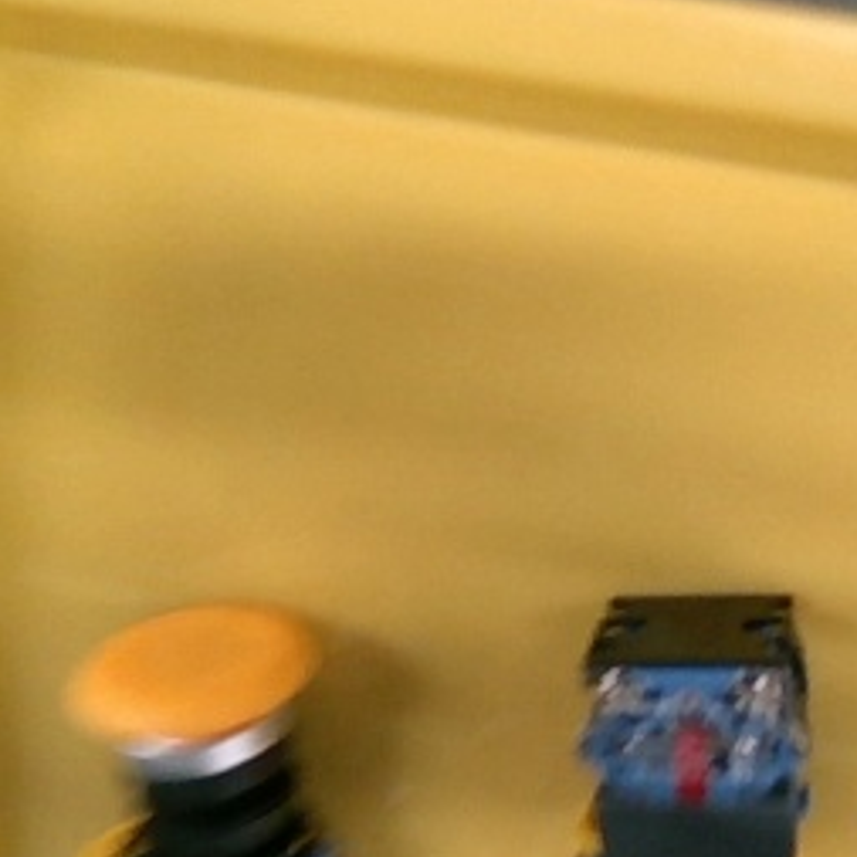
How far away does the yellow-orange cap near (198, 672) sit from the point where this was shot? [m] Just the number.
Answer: 0.225
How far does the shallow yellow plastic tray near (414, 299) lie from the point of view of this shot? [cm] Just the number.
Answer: 22.2
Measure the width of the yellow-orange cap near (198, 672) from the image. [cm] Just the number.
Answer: 4.0
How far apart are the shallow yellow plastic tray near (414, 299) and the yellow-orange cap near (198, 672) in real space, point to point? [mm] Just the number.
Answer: 74
